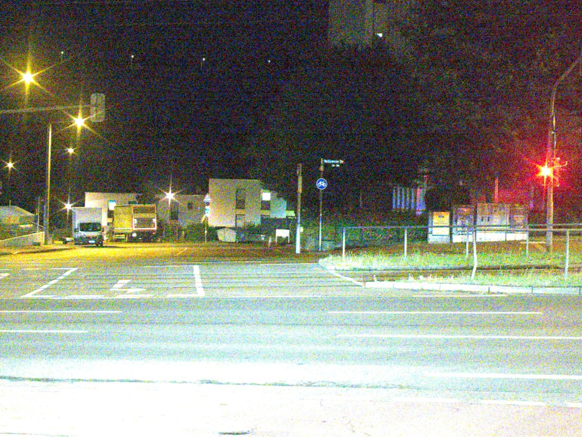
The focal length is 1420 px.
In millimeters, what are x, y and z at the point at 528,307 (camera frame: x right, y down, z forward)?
(3540, 1310, 21153)

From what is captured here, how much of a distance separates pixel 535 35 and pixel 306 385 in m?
44.3

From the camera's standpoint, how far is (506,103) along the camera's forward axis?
54.1 meters

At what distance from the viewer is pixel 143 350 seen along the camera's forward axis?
15211mm

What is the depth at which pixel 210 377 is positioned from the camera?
1317 centimetres

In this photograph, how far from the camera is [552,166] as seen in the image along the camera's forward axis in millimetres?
50790

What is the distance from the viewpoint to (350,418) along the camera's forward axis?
1075cm

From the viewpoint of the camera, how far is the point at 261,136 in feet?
262

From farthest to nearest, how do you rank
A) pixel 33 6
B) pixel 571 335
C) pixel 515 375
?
pixel 33 6, pixel 571 335, pixel 515 375

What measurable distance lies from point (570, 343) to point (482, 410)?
18.7 feet

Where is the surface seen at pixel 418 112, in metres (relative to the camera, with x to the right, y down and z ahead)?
(5.30, -4.36, 59.23)

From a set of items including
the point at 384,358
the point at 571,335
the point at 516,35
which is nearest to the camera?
the point at 384,358

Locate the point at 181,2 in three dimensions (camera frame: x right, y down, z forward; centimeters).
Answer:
(-213, -415, 2753)

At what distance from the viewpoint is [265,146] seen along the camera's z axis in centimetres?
7596

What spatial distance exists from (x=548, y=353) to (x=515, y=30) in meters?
39.3

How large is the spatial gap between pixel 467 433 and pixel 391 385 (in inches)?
105

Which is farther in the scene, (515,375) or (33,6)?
(33,6)

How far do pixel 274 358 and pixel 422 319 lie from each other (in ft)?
17.2

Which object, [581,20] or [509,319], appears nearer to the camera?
[509,319]

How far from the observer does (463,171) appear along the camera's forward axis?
51761 mm

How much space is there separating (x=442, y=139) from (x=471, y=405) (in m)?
43.0

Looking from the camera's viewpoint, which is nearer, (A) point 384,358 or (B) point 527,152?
(A) point 384,358

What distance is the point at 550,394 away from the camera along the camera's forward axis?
40.6 ft
